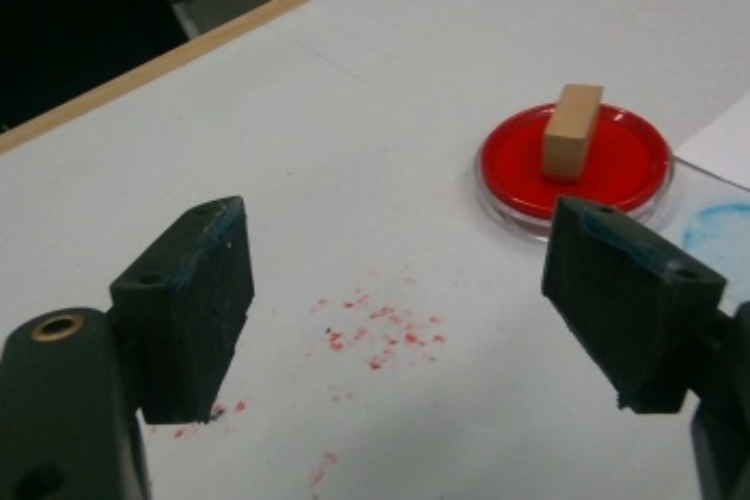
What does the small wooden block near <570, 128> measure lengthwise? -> Approximately 1.6 inches.
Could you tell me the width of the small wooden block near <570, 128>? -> Around 0.7 inches across.
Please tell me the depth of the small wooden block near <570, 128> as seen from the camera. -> Maybe 7.0 inches.
